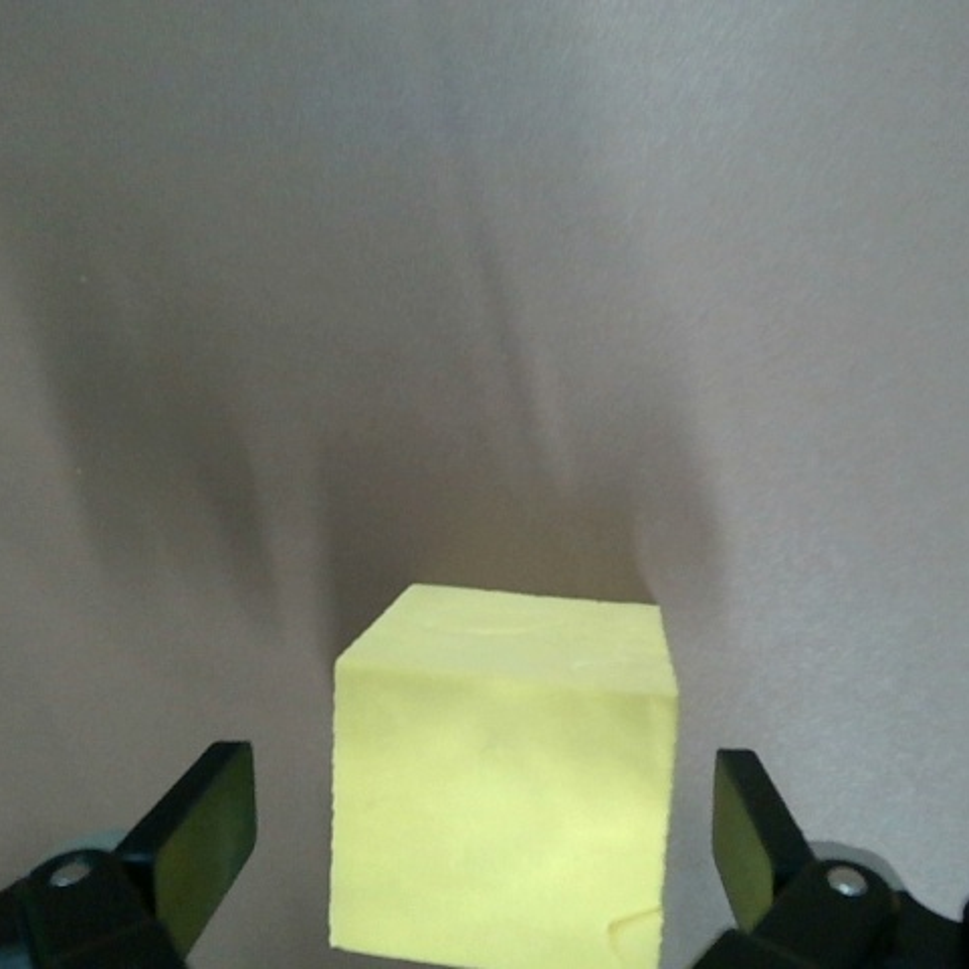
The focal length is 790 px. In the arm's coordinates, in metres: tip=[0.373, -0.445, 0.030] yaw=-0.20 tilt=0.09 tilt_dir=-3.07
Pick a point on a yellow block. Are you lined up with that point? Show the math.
Yellow block: at (499, 778)
Where the gripper would land: (486, 788)
Error right in the image ~ 0.006 m
Error up in the image ~ 0.011 m
Image right, in the arm's axes = (cos(yaw), sin(yaw)) = (cos(-0.20), sin(-0.20)) = (0.980, -0.199)
Image up, in the arm's axes = (-sin(yaw), cos(yaw)) = (0.199, 0.980)
Move = error right * image right + error up * image up = 0.006 * (0.980, -0.199) + 0.011 * (0.199, 0.980) = (0.008, 0.010) m
New position = tip + move = (0.373, -0.445) + (0.008, 0.010) = (0.381, -0.435) m
Length of the move = sqrt(0.008**2 + 0.010**2) = 0.013 m
Lined up (within 0.02 m)? 0.013 < 0.02, so yes
